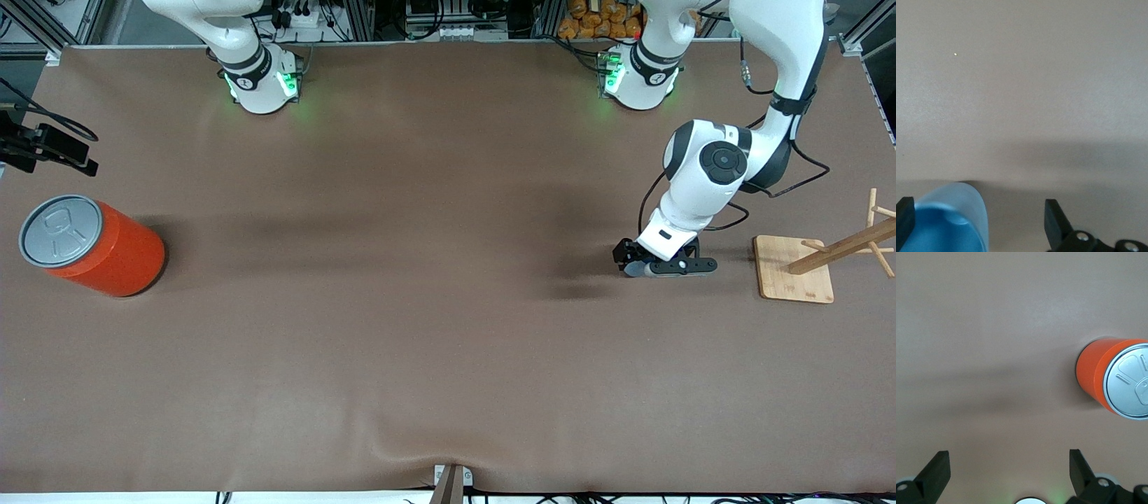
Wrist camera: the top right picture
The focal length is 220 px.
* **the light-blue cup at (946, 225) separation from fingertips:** 10.6 centimeters
